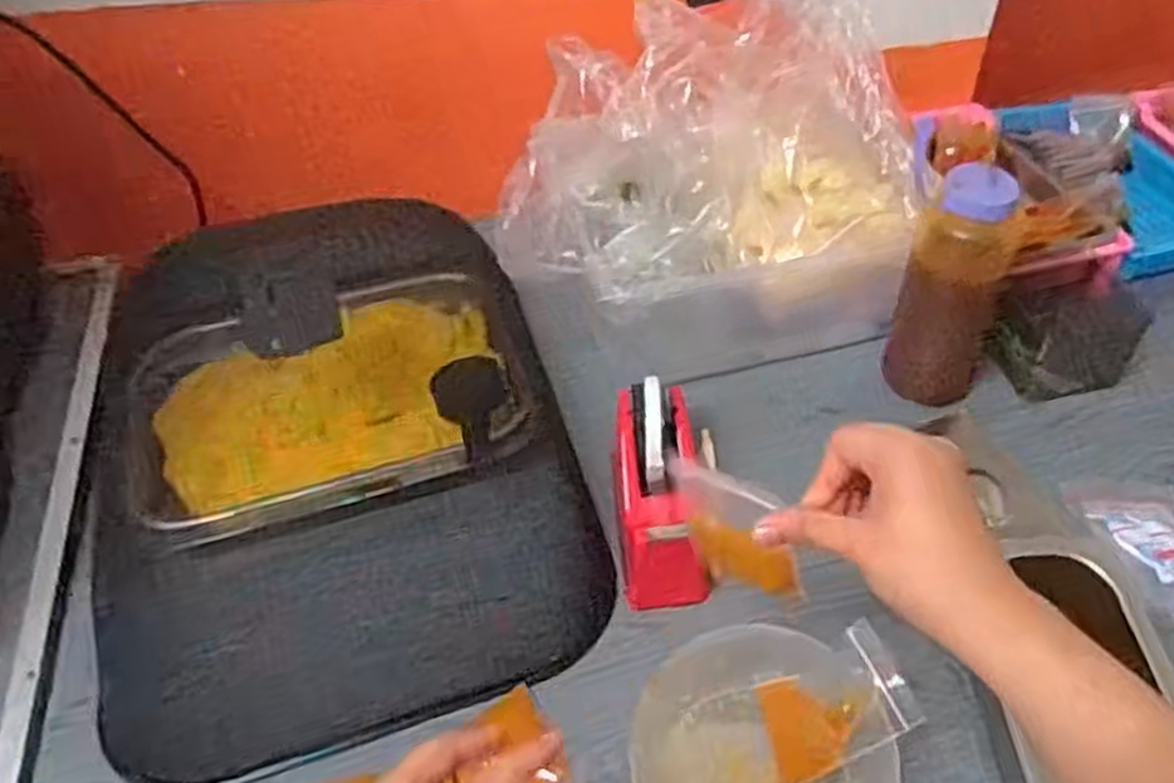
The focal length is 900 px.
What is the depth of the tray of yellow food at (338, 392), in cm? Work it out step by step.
Endpoints: (142, 506), (519, 399)
Actual size: about 31.2 cm
Size in pixels = sqrt((519 - 142)^2 + (506 - 399)^2) = 392 px
Distance from the camera = focal length * actual size / size in pixels = 900 * 31.2 / 392 = 71.6 cm
